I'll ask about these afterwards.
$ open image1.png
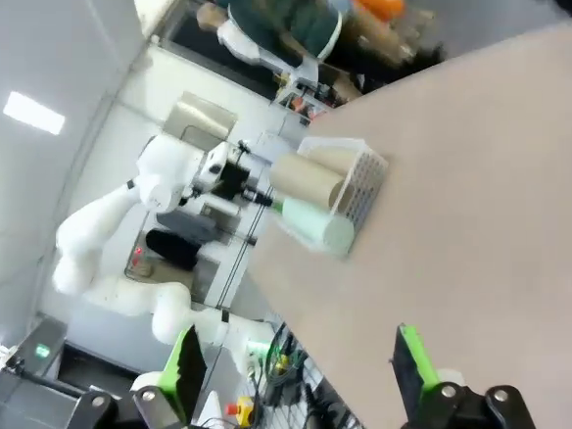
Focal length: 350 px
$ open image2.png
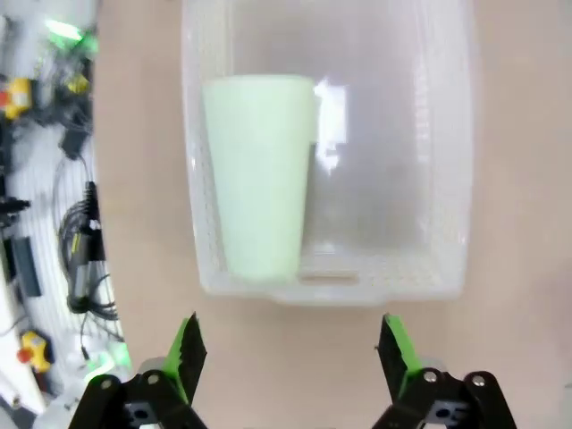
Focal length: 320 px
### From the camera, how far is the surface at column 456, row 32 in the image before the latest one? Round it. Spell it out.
two hundred twenty centimetres

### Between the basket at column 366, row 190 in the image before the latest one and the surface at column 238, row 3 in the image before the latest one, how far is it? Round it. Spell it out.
one hundred seventy-four centimetres

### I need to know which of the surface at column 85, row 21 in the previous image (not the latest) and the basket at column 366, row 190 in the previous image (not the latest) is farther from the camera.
the surface at column 85, row 21 in the previous image (not the latest)

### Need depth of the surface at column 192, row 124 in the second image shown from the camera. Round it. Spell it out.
twenty-four centimetres

